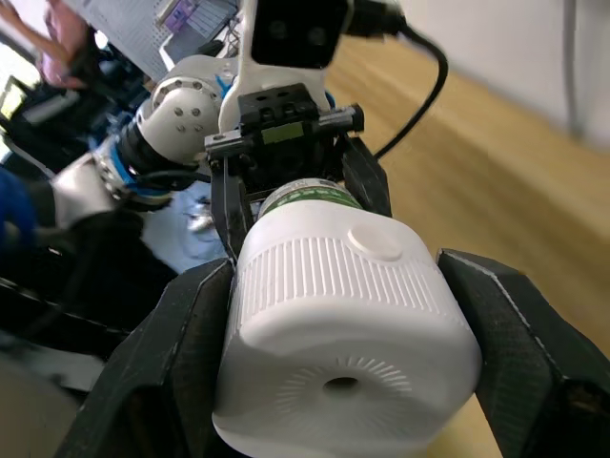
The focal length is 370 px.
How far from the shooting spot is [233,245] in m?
0.152

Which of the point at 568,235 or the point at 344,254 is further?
the point at 568,235

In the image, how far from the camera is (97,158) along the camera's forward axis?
31.2cm

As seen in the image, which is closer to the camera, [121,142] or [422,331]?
[422,331]

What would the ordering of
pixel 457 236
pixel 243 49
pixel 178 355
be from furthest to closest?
pixel 457 236
pixel 243 49
pixel 178 355

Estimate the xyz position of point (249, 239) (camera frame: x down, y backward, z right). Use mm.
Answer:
(3, -95, -14)

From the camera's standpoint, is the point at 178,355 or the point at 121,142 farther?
the point at 121,142

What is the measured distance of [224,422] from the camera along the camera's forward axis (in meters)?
0.080

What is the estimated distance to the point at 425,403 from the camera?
0.081 meters

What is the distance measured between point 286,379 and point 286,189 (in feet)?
0.227

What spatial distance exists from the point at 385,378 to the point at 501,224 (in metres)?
0.296

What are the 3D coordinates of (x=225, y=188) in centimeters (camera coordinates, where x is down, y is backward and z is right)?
(-1.7, -17.0, -3.7)

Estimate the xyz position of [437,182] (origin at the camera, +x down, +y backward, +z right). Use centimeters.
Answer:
(-4.5, -38.2, 13.5)

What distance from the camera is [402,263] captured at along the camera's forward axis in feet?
0.263

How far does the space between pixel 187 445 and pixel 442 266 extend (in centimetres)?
6.9

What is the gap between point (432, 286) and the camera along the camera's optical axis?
7.8 centimetres

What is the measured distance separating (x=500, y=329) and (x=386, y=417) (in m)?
0.034

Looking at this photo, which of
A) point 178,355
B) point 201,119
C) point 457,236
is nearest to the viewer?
point 178,355

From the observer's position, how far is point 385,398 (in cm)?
8.1

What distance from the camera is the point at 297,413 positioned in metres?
0.082

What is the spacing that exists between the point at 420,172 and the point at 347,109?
0.240 meters

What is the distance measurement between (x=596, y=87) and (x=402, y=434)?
313 mm

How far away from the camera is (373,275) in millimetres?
74
